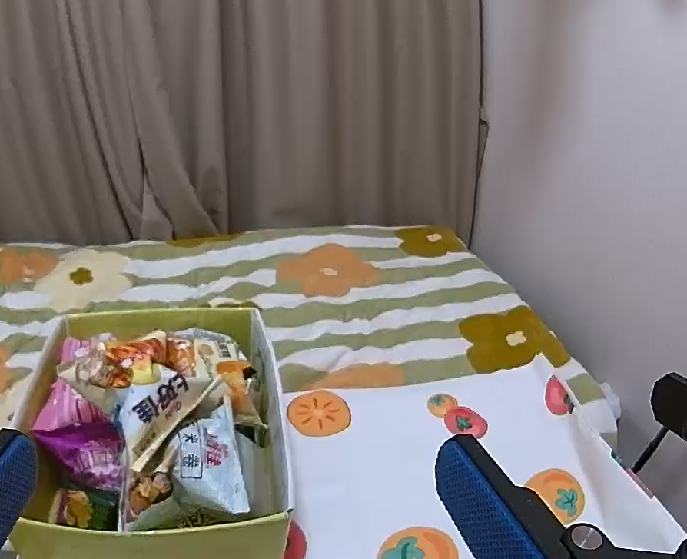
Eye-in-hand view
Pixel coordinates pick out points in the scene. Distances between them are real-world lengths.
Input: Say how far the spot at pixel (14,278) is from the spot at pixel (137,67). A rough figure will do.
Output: 0.8 m
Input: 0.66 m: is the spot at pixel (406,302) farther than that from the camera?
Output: Yes
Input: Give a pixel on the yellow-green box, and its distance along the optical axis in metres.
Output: (154,557), 0.3 m
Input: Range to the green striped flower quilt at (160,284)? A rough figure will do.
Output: 1.3 m
